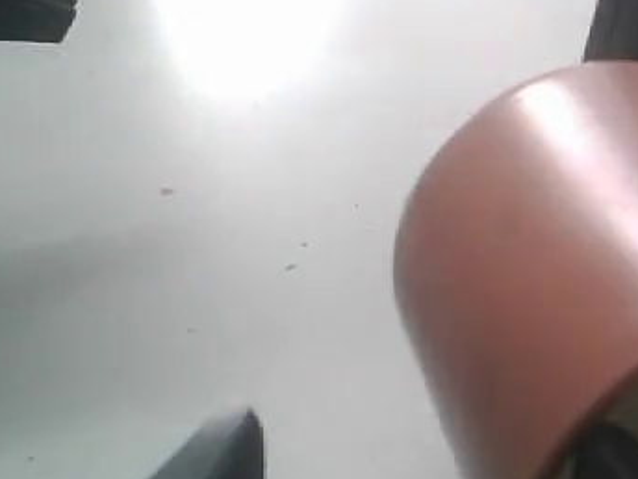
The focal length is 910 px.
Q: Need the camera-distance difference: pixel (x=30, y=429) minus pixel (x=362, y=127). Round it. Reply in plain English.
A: Close to -14cm.
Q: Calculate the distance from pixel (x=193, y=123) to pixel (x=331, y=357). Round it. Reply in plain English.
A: Estimated: 19cm.
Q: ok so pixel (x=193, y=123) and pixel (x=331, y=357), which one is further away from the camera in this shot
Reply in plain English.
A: Pixel (x=193, y=123) sits farther back.
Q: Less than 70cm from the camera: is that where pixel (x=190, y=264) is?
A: Yes
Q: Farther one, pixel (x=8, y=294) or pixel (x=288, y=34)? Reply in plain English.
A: Pixel (x=288, y=34) is the more distant one.
